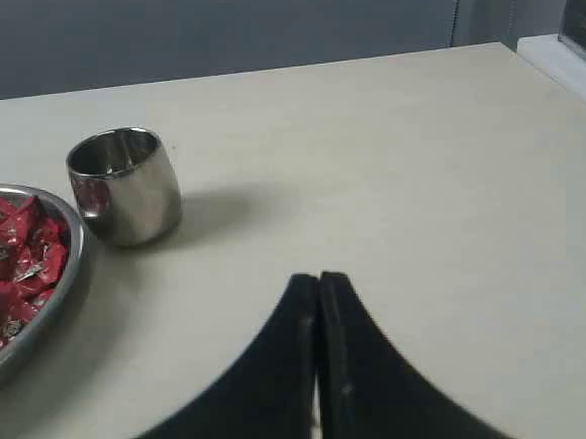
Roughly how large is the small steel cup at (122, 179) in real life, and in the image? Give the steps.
True span: about 9.4 cm
Opposite edges: (106, 132), (144, 244)
Apparent span = sqrt((144 - 106)^2 + (244 - 132)^2) = 118 px
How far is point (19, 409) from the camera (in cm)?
28.7
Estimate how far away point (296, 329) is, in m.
0.09
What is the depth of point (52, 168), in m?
0.49
